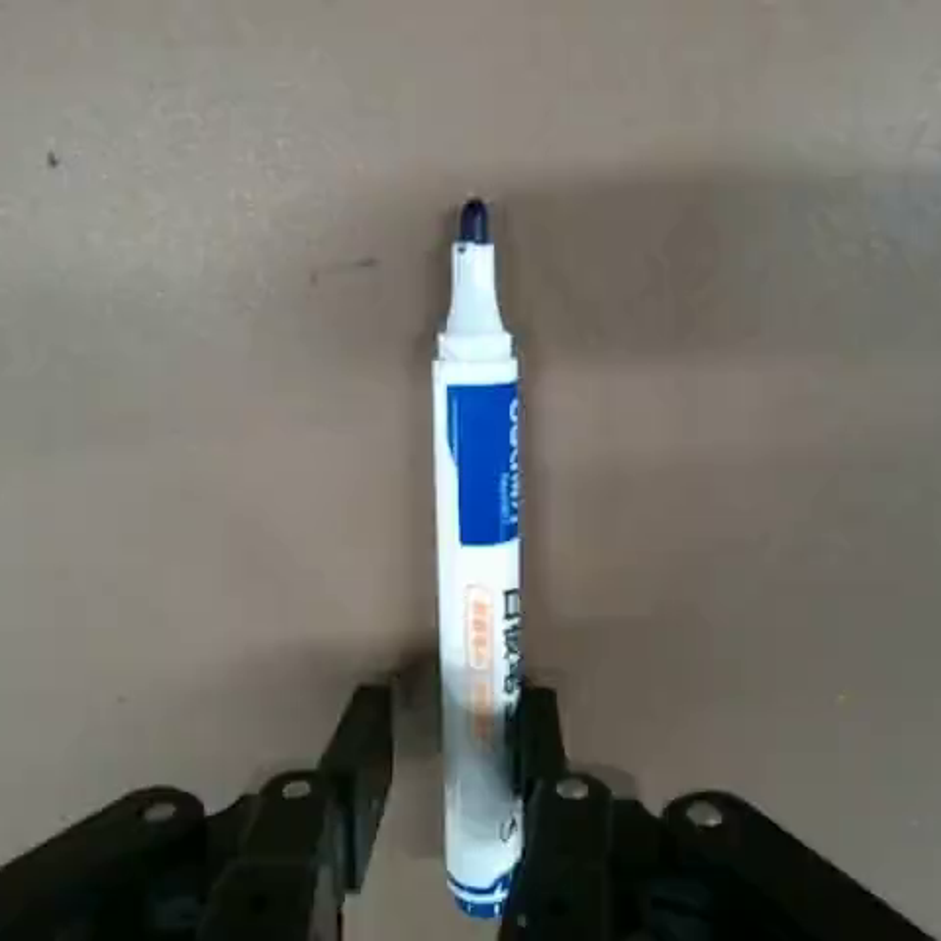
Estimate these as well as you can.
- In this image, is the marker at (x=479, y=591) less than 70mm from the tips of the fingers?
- yes
